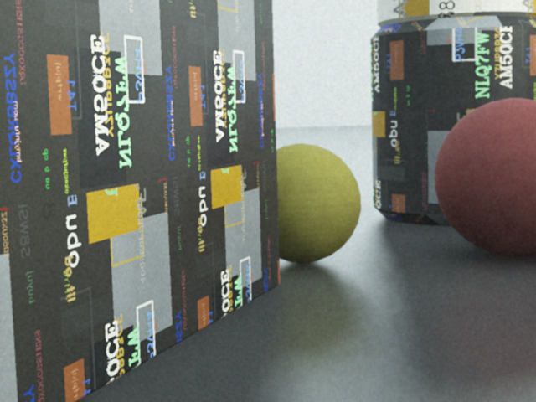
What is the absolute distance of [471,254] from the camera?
31.9 centimetres

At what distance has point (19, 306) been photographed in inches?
5.87

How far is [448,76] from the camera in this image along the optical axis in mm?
381

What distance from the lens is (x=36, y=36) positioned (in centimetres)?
15.3

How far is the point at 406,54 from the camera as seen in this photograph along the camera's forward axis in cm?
39.1

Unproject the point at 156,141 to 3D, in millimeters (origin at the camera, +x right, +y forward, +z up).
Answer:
(-25, 195, 13)

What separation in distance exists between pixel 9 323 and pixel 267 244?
4.84 inches

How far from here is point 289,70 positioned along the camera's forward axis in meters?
2.595

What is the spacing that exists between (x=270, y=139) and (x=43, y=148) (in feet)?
0.380

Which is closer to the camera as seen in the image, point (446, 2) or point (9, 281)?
point (9, 281)

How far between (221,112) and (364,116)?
2423mm

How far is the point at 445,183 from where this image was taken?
0.303 m

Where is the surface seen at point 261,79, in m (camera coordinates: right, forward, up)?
(-0.002, 0.255, 0.036)

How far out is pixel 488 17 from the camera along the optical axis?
0.381m

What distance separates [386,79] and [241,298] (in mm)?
191

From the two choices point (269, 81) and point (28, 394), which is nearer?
point (28, 394)

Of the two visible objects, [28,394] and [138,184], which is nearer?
[28,394]
